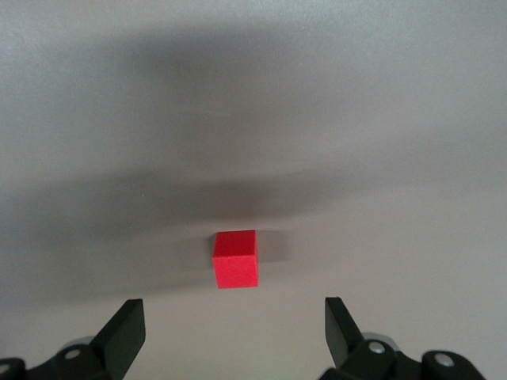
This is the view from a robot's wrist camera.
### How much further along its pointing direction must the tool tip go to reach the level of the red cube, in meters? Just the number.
0.085

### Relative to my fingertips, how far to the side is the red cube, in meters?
left by 0.005

